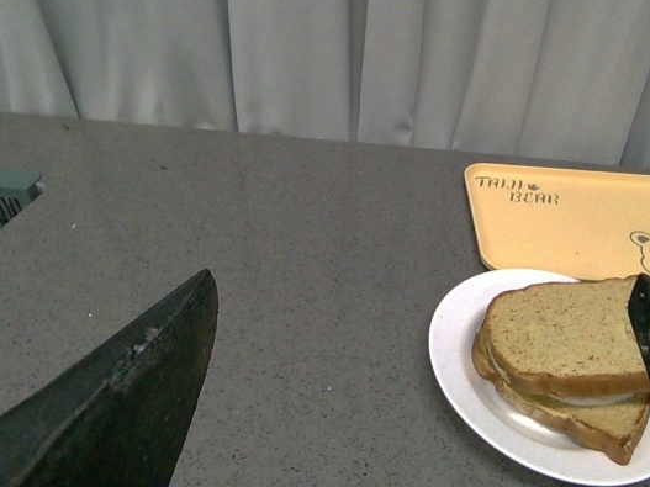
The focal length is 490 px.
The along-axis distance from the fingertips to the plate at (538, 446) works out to 12.7 centimetres.
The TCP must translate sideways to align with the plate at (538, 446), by 10.3 centimetres to the right.
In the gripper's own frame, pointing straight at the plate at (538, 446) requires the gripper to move down.
